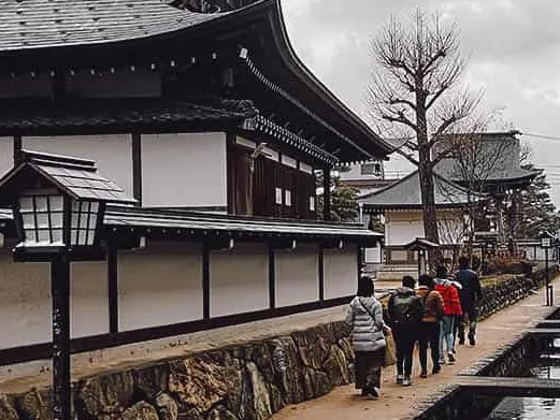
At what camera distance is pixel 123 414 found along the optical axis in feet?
29.1

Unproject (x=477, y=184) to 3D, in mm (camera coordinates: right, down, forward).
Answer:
(8568, -1106, 40568)

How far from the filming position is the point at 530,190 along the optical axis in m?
56.0

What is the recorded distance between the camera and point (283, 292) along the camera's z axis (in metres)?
14.7

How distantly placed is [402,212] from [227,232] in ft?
108

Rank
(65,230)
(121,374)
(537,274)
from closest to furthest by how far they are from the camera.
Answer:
(65,230)
(121,374)
(537,274)

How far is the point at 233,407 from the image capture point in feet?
36.2

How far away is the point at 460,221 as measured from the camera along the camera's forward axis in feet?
134

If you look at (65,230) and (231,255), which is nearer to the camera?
(65,230)

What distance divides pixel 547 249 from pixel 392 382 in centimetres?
3993

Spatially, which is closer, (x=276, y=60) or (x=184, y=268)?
(x=184, y=268)

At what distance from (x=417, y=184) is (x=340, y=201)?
4.91 meters

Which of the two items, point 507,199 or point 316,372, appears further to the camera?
point 507,199

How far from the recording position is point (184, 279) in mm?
11400

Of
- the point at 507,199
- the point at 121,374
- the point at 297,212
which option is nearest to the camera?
the point at 121,374

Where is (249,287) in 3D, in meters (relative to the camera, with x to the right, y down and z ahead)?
(-0.42, 1.11, 13.44)

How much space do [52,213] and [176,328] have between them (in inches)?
212

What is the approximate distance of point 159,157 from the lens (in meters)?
12.7

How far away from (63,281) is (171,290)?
5.11 meters

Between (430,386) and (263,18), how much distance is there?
580 cm

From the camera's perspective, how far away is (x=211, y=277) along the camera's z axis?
12.1 meters

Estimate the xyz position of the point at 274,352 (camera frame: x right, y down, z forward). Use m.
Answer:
(-0.07, 1.91, 12.52)

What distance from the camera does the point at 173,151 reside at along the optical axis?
1265 centimetres
